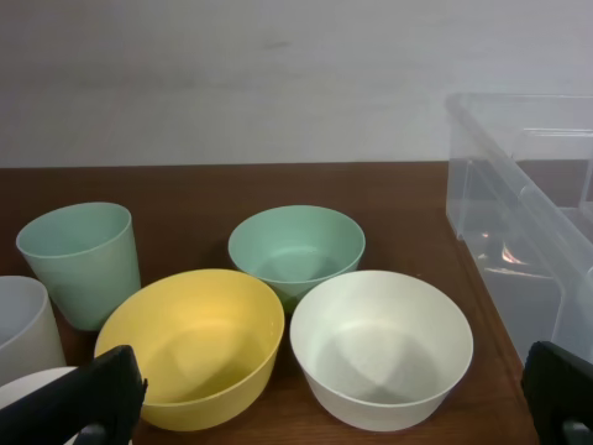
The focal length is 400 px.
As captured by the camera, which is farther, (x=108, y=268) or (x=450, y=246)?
(x=450, y=246)

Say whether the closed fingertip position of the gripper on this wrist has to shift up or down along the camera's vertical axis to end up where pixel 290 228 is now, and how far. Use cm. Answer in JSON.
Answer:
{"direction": "up", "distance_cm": 2.8}

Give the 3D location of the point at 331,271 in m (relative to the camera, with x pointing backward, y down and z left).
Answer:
(-0.389, 0.047, -0.035)

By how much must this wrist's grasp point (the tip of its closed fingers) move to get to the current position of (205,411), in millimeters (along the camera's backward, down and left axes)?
(-140, 74, 60)

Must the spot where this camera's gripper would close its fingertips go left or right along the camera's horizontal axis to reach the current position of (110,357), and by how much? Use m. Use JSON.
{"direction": "left", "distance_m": 0.048}

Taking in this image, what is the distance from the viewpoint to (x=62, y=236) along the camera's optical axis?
13.56 inches

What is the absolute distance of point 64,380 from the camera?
0.258 ft

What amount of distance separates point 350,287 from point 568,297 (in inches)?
5.97

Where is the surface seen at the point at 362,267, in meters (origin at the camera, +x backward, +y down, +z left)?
(-0.399, 0.045, -0.067)

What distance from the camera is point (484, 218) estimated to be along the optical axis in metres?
0.342

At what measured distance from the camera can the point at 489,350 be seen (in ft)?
0.979

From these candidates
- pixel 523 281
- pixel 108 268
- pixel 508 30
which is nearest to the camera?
pixel 523 281

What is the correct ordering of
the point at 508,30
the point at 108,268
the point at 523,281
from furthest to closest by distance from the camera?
the point at 508,30 > the point at 108,268 > the point at 523,281

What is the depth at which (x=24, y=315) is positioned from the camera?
291mm

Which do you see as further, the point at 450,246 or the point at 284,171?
the point at 284,171

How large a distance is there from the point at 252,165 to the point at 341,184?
5.94 inches

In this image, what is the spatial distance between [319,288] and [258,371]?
0.079 m

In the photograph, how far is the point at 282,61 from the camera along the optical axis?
0.551 metres

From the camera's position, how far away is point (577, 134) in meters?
0.419

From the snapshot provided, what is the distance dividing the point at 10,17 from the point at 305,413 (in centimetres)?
60.1

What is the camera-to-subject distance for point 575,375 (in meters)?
0.072

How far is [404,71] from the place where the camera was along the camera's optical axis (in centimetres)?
54.9

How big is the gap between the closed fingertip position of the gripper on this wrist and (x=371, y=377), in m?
0.211

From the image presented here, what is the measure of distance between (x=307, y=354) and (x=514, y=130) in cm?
33.8

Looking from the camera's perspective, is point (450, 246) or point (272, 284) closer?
point (272, 284)

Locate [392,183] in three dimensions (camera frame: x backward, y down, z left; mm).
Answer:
(-554, -55, -135)

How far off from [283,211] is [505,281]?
212 mm
